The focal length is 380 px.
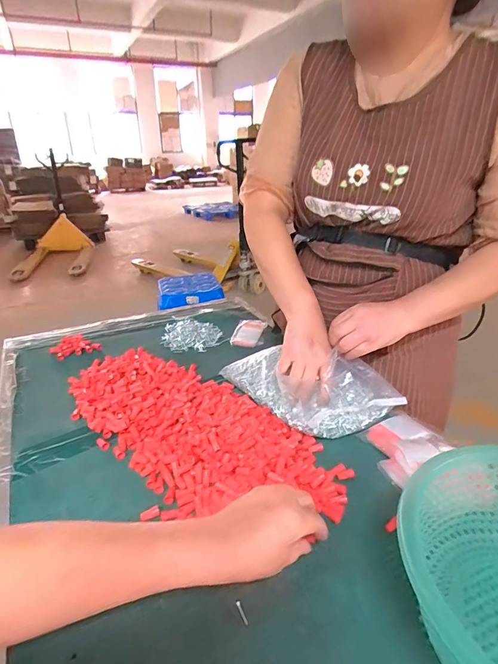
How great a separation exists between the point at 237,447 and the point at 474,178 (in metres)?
0.528

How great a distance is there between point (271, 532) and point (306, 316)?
0.374 m

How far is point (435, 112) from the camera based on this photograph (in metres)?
0.567

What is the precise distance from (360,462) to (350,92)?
1.860 feet

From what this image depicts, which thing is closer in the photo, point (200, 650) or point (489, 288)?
point (200, 650)

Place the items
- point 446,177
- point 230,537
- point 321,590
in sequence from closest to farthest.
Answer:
point 230,537 → point 321,590 → point 446,177

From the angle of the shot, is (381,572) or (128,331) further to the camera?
(128,331)

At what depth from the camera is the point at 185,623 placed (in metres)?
0.364

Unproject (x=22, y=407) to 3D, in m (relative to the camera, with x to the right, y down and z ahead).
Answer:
(-0.401, 0.134, 0.682)

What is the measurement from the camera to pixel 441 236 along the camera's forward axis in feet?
2.051

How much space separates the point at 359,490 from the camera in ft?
1.659

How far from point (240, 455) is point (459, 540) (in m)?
0.270

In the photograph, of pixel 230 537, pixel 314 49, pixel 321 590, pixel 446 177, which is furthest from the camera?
pixel 314 49

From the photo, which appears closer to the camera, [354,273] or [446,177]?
[446,177]

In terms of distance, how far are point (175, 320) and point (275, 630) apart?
0.766 metres

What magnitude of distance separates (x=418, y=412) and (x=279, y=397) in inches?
10.97

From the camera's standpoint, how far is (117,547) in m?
0.310

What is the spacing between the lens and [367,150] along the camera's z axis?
1.948 feet

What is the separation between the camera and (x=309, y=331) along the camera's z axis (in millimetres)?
643

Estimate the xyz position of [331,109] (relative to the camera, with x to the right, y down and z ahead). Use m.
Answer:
(0.134, -0.363, 0.628)

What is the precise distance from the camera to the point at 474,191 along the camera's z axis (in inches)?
23.64

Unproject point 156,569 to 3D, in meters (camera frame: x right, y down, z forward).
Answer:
(-0.074, 0.189, 0.306)

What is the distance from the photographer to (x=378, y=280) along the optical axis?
644mm
